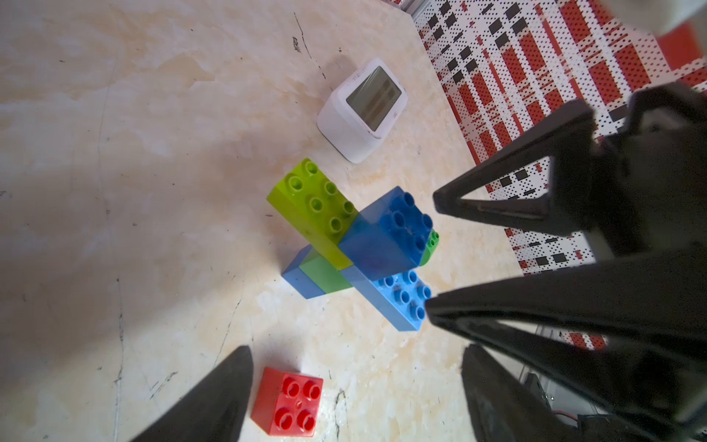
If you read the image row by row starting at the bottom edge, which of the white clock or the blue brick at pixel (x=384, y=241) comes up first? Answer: the blue brick
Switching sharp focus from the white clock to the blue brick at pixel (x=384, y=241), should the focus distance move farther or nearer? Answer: nearer
